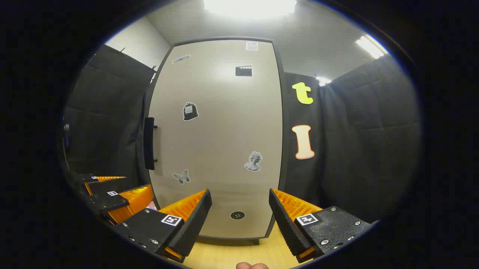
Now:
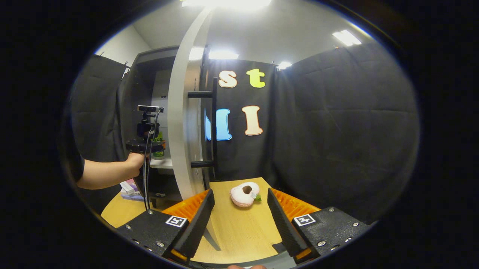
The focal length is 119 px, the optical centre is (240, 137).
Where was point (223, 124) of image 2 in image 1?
hidden
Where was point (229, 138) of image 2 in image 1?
hidden
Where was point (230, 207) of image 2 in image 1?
hidden
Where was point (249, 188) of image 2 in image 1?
hidden
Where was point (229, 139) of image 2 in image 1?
hidden
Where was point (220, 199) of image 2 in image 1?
hidden
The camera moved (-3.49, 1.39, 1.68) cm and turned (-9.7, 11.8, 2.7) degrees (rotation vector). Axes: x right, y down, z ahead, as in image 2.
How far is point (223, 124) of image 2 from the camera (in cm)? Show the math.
In image 1: hidden, so can't triangulate
Depth ≈ 99.1 cm
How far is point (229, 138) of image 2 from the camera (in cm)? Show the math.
In image 1: hidden, so can't triangulate
Depth ≈ 97.7 cm
